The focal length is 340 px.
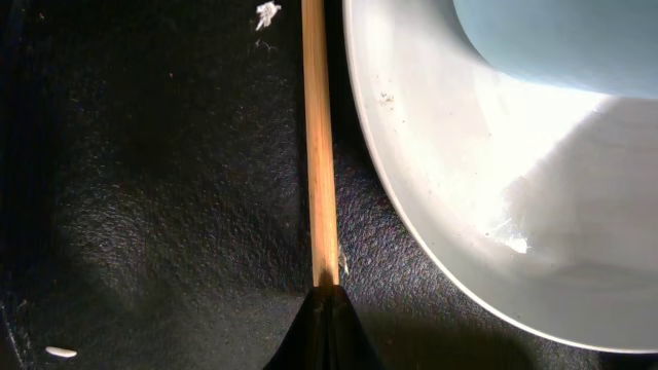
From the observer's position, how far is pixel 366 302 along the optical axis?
108 millimetres

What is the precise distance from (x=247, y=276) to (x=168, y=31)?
7.1 cm

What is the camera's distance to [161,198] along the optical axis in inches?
3.69

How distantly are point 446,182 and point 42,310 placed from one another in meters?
0.12

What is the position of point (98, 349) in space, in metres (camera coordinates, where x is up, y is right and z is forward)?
(-0.051, -0.072, 0.103)

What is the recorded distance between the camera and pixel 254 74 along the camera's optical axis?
89mm

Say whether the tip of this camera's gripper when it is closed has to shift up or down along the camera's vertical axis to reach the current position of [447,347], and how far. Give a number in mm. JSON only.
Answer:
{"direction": "down", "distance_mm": 23}

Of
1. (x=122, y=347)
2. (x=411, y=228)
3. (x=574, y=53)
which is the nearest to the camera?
(x=574, y=53)

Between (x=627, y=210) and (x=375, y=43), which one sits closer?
(x=375, y=43)

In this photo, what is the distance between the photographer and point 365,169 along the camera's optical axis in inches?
3.85

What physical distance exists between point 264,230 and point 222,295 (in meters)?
0.03

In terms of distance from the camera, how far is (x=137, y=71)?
85mm

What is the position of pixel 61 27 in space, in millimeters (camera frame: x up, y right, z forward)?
(39, -66, 81)

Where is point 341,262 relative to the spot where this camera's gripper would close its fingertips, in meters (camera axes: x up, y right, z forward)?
(0.010, 0.005, 0.009)

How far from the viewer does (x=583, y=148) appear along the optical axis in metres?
0.10

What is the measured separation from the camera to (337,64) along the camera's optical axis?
3.54 inches

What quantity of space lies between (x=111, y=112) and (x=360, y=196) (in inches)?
2.81

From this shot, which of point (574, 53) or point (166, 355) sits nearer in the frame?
point (574, 53)

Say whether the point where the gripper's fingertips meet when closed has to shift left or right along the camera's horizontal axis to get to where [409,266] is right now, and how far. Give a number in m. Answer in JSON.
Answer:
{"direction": "right", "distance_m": 0.027}

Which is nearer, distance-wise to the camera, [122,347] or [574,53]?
[574,53]

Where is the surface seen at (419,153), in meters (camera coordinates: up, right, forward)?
(0.009, 0.024, 0.090)

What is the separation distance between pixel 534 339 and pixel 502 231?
1.93 inches

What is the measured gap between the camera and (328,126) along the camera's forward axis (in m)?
0.09

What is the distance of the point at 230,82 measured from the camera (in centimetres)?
8.8

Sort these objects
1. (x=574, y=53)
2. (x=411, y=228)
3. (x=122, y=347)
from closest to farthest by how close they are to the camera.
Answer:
(x=574, y=53) < (x=411, y=228) < (x=122, y=347)

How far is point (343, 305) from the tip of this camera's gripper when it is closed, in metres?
0.02

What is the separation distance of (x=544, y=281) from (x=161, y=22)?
132 mm
